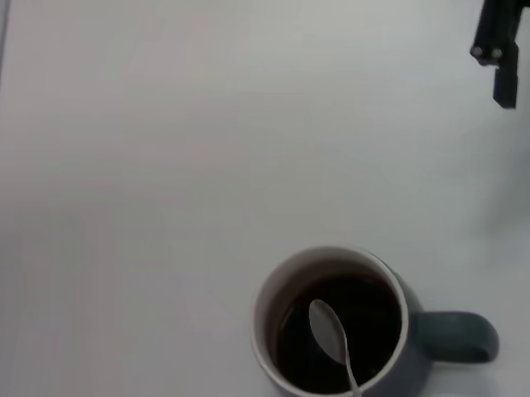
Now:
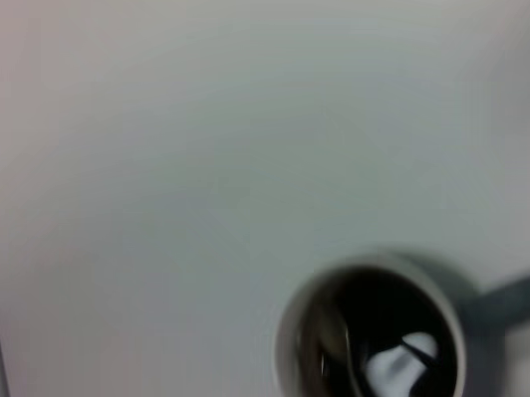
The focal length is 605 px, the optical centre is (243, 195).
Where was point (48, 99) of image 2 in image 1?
[89, 74]
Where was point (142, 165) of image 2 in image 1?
[157, 145]
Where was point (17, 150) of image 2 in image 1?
[47, 108]
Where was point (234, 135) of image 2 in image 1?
[244, 139]
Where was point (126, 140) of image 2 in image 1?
[148, 122]
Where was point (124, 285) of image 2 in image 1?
[111, 238]
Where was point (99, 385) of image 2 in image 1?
[62, 318]
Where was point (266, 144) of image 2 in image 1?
[269, 152]
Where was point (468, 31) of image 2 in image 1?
[451, 105]
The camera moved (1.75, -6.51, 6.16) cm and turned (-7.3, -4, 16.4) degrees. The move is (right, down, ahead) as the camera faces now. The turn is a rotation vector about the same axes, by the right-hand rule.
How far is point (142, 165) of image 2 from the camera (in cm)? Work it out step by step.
Same point in image 1: (157, 145)
Lens distortion: small
Without the rotation = (157, 145) rotated by (7.3, 4, -16.4) degrees = (176, 89)
Shift in y = 89 - 165 = -76 px
Pixels from centre = 89 - 195 = -106 px
Depth = (focal length · move down - pixels from centre · move ahead) / shift = (605 · (-6.51) - (-106) · 6.16) / (-76) = (-3938.55 - (-652.96)) / (-76) = -3285.59 / (-76) = 43.2 cm
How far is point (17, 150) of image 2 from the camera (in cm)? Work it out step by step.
Same point in image 1: (47, 108)
Lens distortion: small
Without the rotation = (47, 108) rotated by (7.3, 4, -16.4) degrees = (61, 85)
Shift in y = 85 - 150 = -65 px
Pixels from centre = 85 - 195 = -110 px
Depth = (focal length · move down - pixels from centre · move ahead) / shift = (605 · (-6.51) - (-110) · 6.16) / (-65) = (-3938.55 - (-677.6)) / (-65) = -3260.95 / (-65) = 50.2 cm
